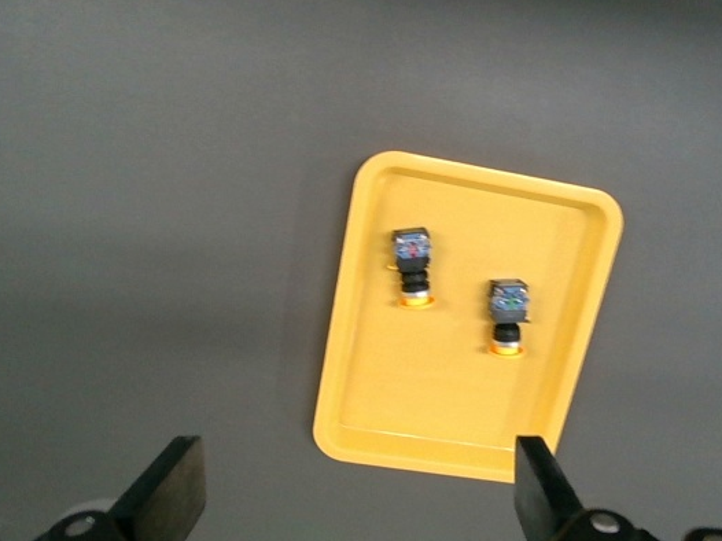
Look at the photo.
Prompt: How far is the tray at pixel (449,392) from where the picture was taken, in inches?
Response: 23.1 in.

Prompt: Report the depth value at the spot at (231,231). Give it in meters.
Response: 0.542 m.

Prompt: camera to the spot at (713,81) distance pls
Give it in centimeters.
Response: 50.1 cm.

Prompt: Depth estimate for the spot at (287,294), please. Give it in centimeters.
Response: 55.9 cm.

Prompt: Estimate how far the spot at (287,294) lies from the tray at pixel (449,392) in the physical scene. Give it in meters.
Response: 0.208 m.

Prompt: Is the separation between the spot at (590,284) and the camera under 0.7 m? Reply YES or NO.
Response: YES.

